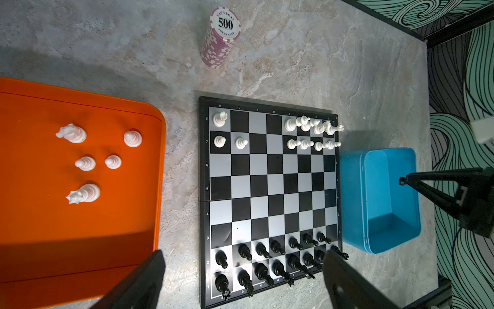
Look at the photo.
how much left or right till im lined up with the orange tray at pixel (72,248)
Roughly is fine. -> 19 centimetres to the left
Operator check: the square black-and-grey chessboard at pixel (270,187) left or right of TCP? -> right
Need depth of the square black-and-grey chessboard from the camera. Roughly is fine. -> 29 centimetres
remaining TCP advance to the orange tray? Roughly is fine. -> 8 centimetres
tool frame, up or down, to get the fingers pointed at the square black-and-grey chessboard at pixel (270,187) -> down
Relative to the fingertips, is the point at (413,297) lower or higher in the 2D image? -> lower
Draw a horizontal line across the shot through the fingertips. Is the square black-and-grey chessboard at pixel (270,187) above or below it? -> above
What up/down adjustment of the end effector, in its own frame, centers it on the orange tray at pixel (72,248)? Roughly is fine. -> 9 centimetres down
